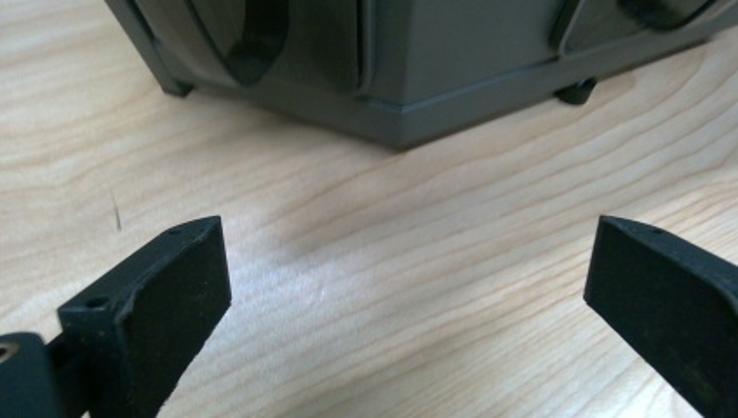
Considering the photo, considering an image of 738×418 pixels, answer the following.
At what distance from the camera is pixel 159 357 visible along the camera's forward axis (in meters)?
0.067

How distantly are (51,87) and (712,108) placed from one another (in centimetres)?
35.4

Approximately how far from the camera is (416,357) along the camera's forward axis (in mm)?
138

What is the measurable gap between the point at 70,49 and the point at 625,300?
279 mm

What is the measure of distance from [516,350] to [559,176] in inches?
3.50

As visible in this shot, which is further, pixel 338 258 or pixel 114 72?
pixel 114 72

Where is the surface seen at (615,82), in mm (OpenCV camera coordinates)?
(140, -71, 211)

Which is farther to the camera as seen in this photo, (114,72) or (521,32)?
(114,72)

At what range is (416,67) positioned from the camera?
5.30 inches

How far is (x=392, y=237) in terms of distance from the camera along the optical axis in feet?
0.537

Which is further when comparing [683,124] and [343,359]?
[683,124]

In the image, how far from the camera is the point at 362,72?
0.445 feet

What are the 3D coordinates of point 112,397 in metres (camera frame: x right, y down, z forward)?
(-0.041, 0.031, 0.060)

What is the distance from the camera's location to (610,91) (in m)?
0.208

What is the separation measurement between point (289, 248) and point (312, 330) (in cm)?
3.6

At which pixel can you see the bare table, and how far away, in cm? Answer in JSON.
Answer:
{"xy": [409, 262], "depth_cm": 15.8}

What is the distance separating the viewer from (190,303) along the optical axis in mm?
76

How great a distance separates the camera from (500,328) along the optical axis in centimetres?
14.4
